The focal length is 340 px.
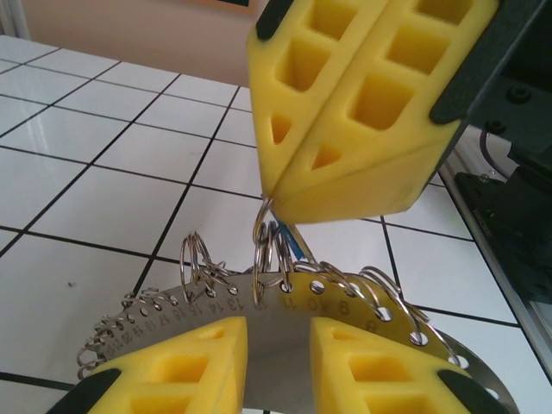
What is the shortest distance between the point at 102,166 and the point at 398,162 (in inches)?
13.27

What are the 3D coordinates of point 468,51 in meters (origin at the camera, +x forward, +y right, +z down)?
(0.064, 0.037, -0.030)

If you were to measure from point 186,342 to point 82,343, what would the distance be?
167 millimetres

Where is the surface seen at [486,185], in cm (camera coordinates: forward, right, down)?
(43.6, 27.3, -3.0)

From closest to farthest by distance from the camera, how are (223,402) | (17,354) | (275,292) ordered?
(223,402) < (275,292) < (17,354)

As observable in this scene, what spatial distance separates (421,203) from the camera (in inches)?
15.38

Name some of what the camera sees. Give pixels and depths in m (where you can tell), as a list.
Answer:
- keyring (345, 297)
- tiled floor (86, 198): 0.299 m
- small wire ring (266, 226)
- blue key (293, 246)

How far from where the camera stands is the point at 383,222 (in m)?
0.350

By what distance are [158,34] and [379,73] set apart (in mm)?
624

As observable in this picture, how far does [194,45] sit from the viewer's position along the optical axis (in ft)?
1.933

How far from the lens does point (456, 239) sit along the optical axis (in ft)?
1.149

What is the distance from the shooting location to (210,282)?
0.108 m

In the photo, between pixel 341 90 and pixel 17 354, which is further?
pixel 17 354

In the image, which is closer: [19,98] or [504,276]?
[504,276]

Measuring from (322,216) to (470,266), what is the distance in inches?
11.85

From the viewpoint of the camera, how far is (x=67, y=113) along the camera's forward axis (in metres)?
0.404

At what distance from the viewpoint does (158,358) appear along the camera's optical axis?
0.230 feet

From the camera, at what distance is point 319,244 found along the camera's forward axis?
1.008 ft
